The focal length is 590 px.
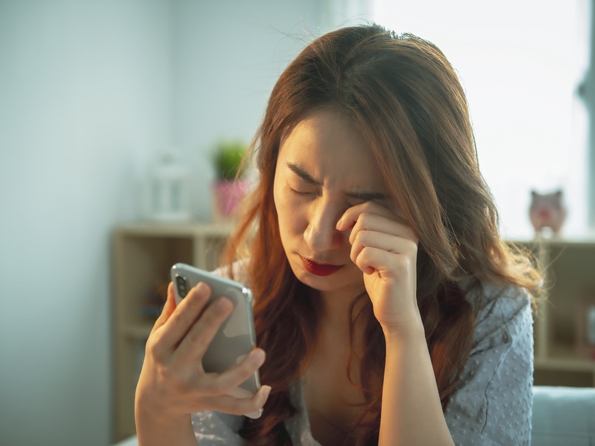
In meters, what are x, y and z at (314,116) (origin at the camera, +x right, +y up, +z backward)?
(0.03, 0.18, -0.99)

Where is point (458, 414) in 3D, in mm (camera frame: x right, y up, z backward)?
(280, -333, -1024)

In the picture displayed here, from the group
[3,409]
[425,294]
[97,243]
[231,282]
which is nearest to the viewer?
[231,282]

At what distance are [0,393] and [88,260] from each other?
0.62 meters

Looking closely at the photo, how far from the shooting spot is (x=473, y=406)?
1.02 m

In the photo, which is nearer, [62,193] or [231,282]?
[231,282]

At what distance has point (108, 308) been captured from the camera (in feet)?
8.68

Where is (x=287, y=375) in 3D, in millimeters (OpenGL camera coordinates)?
(-20, -302, -1178)

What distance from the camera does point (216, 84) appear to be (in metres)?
2.97

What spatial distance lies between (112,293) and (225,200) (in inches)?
25.9

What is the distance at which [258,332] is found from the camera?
4.06 feet

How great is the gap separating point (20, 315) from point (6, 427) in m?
0.39

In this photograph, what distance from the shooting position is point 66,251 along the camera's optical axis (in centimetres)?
235

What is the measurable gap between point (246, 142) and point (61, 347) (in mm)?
1208

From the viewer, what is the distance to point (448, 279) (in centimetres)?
110

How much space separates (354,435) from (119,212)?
6.10 ft

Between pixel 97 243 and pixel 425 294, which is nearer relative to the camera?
pixel 425 294

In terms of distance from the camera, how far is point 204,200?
305 centimetres

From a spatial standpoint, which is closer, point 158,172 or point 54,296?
point 54,296

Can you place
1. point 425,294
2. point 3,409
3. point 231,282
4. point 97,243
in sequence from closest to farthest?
point 231,282 → point 425,294 → point 3,409 → point 97,243

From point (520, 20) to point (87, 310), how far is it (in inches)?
88.0

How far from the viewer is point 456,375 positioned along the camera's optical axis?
3.48 ft

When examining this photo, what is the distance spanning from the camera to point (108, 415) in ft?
8.71
